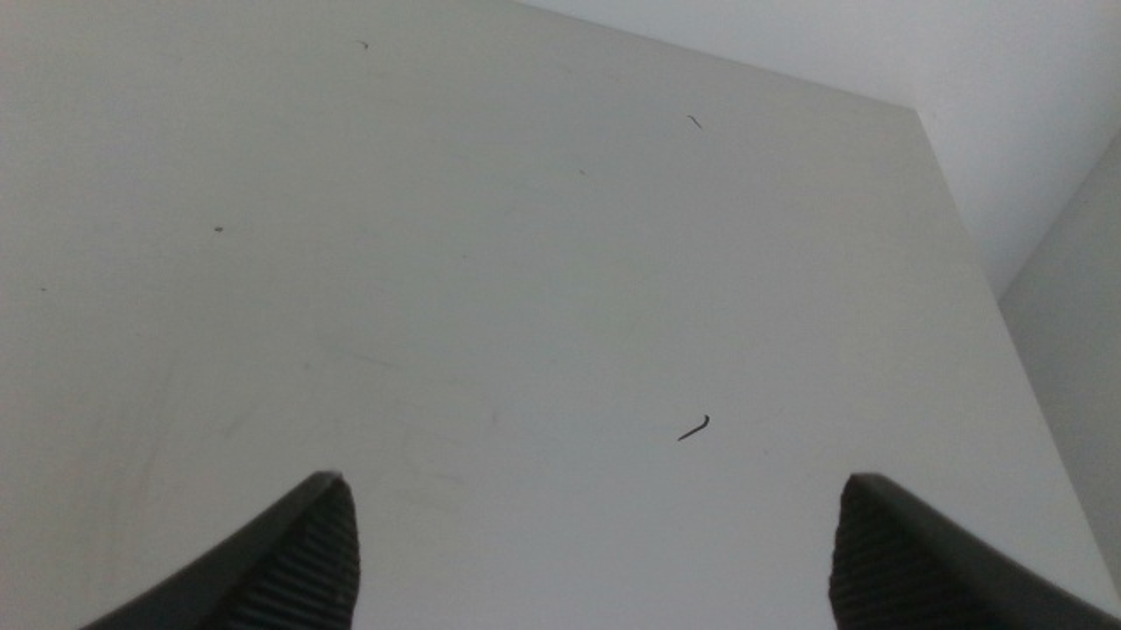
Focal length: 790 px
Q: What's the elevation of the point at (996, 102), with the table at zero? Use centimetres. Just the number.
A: 1.5
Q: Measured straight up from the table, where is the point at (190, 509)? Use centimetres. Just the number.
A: 0.0
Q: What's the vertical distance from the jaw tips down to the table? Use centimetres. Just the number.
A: 11.9
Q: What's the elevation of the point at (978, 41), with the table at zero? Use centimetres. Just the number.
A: 5.4
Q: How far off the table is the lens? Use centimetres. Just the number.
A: 21.8
